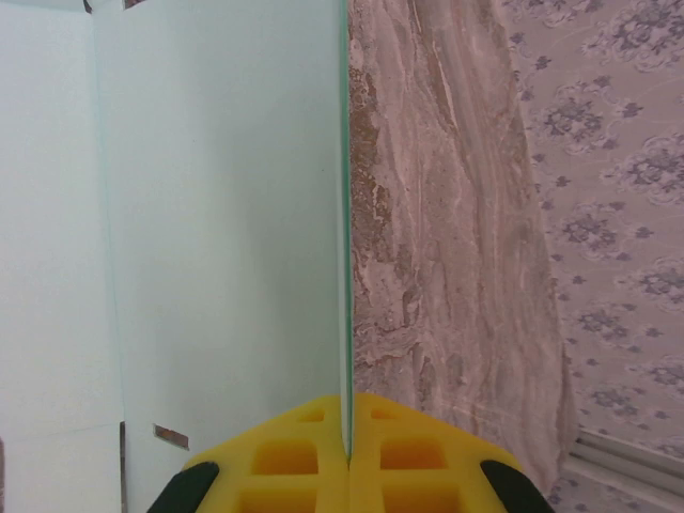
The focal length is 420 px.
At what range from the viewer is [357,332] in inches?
10.24

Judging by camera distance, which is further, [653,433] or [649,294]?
[653,433]

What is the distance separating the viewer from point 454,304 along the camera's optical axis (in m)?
0.329

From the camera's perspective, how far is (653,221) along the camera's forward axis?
382mm

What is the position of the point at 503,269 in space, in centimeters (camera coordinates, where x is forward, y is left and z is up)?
(37.8, -14.6, -1.2)

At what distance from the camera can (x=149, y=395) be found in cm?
17.5

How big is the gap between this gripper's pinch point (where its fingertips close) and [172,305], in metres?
0.103

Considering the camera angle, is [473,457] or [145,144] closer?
[473,457]

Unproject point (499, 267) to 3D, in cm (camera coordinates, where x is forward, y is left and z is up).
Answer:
(37.3, -14.0, -1.0)

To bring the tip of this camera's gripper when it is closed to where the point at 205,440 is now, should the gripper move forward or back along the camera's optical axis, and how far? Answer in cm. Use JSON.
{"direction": "forward", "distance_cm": 6.3}

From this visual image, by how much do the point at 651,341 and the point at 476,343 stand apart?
0.759 feet

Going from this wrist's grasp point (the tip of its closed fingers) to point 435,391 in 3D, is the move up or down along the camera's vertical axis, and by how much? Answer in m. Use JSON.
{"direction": "down", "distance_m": 0.067}

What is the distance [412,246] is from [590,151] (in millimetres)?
228

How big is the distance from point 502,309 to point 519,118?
0.587ft

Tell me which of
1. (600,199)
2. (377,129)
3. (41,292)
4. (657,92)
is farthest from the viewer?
(600,199)

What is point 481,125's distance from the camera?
344mm

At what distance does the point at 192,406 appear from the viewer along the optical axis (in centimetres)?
16.2

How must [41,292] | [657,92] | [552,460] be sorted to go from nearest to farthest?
[41,292], [657,92], [552,460]

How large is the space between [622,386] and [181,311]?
20.72 inches

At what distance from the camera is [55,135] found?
0.525 feet

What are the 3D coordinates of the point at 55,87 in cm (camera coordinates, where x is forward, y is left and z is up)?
(15.8, 11.0, 6.5)

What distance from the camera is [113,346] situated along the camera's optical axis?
0.581 feet

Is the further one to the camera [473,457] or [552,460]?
[552,460]

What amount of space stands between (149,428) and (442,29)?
1.033ft

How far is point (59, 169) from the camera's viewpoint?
163 mm

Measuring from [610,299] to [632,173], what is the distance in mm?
144

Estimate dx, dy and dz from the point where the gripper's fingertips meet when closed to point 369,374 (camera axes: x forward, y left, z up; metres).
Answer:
(0.176, -0.016, -0.040)
